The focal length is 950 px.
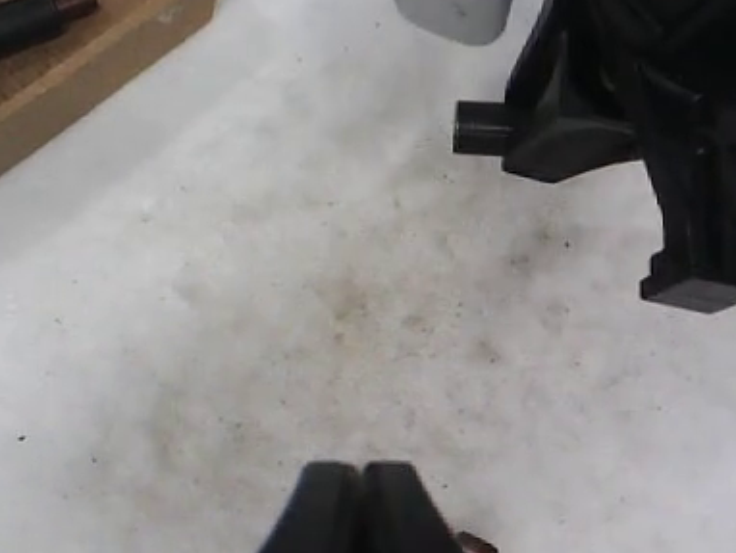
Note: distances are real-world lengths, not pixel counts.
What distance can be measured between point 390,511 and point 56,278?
268mm

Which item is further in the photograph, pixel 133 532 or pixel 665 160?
pixel 133 532

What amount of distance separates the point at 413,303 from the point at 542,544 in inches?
3.88

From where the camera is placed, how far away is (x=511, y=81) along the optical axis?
0.31m

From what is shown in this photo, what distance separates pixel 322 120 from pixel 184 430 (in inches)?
5.32

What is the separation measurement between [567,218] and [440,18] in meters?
0.20

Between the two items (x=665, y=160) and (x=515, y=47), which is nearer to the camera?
(x=665, y=160)

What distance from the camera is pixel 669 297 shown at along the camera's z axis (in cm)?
22.5

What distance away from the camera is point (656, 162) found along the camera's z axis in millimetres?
219

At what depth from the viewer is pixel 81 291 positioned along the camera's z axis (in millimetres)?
342

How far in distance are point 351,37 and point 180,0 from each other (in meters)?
0.08

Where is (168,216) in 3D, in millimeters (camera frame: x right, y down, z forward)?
(-75, -23, 357)

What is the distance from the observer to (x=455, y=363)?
360mm

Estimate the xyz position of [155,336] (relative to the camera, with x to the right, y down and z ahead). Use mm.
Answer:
(-77, 22, 342)

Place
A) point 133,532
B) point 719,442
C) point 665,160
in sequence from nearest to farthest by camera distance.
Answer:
point 665,160
point 133,532
point 719,442

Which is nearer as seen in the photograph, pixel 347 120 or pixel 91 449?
pixel 91 449

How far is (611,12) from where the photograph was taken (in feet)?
0.73

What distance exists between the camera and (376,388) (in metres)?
0.35

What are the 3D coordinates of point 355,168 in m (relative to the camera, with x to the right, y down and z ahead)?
(-0.005, -0.043, 0.378)

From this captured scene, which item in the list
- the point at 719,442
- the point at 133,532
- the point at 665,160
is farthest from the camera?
the point at 719,442

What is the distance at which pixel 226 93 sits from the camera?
1.238ft

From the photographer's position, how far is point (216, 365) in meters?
0.34

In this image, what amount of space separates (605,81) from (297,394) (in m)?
0.16
